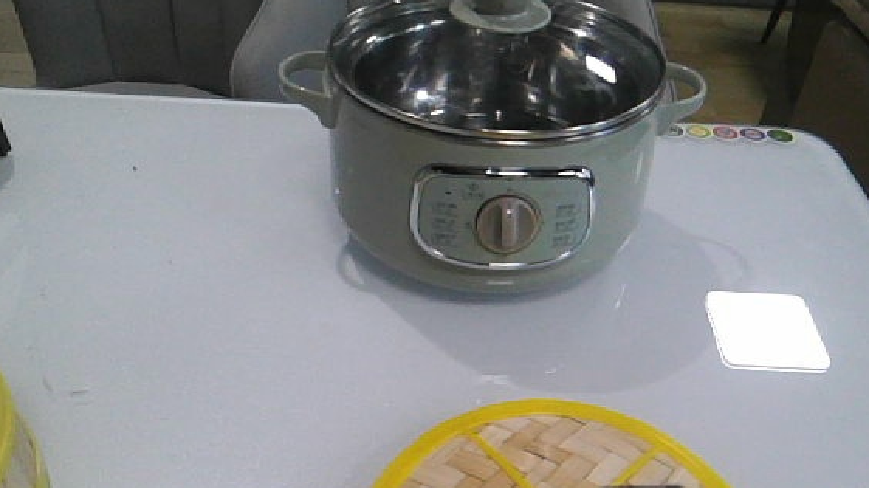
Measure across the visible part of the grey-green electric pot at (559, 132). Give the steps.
True size ≈ 24.8 cm
Edges: (329, 46), (639, 215)
Size in pixels = √((639 - 329)² + (215 - 46)²) = 353 px
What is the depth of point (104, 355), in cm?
50.4
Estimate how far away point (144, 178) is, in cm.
65.4
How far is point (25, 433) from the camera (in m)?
0.419
